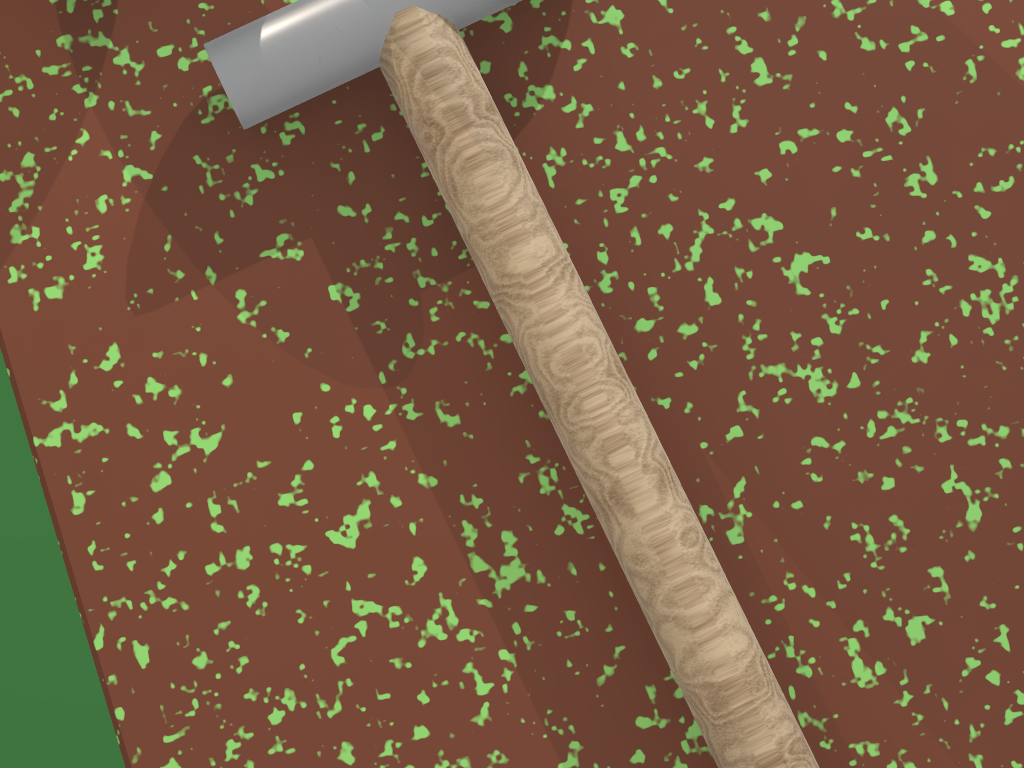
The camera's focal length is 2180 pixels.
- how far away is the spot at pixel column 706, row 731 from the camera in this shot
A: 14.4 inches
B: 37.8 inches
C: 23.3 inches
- C
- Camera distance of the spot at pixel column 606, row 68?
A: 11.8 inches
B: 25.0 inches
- B
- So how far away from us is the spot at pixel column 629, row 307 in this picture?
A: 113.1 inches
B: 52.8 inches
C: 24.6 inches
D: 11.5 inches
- C
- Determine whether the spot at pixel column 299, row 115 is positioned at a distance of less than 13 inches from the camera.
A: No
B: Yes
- A
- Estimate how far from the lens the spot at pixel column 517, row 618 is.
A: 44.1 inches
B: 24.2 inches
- B
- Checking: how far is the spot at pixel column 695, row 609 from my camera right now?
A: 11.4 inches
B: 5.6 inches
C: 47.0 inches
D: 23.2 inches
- D
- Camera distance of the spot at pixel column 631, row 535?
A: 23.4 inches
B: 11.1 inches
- A
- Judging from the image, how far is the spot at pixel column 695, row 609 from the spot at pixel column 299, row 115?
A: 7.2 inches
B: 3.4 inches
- A
